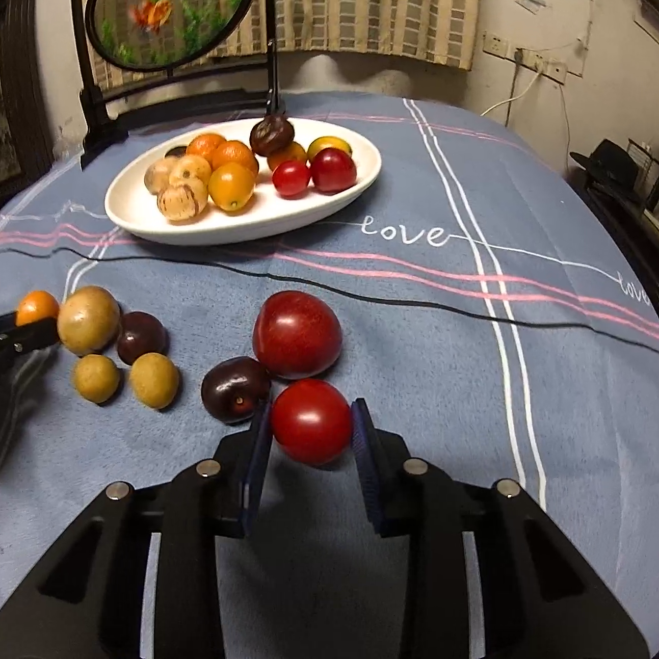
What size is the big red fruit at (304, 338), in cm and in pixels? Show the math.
Real span: about 3.9 cm
Endpoints: (255, 323), (340, 349)
Apparent span = sqrt((340 - 255)^2 + (349 - 323)^2) = 89 px
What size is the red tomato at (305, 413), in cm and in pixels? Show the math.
Real span: about 3.2 cm
Endpoints: (287, 388), (337, 456)
Apparent span = sqrt((337 - 287)^2 + (456 - 388)^2) = 84 px
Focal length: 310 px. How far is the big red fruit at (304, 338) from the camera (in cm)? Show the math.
Distance from the camera = focal length * real span / apparent span = 310 * 3.9 / 89 = 13.6 cm
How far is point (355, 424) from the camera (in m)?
0.109
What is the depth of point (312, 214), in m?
0.196
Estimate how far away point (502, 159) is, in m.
0.307
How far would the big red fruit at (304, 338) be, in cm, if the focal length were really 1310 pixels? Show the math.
Distance from the camera = focal length * real span / apparent span = 1310 * 3.9 / 89 = 57.4 cm
